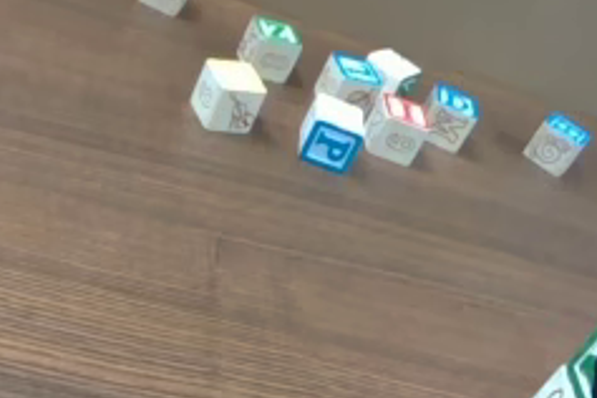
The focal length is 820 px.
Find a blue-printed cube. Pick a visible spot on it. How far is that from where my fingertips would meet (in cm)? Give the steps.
Where the fingertips would meet: at (218, 371), depth ≈ 9.5 cm
Blue-printed cube: at (331, 129), depth ≈ 46.9 cm
Forward = object depth − fingertip depth = 46.9 − 9.5 = 37.4 cm
Right of the fingertips ≈ 6.1 cm
Down from the fingertips ≈ -0.7 cm
Distance = √(forward² + right² + down²) = √(37.4² + 6.1² + (-0.7)²) = 37.9 cm
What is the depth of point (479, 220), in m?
0.490
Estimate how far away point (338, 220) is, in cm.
43.6
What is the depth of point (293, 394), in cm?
32.4
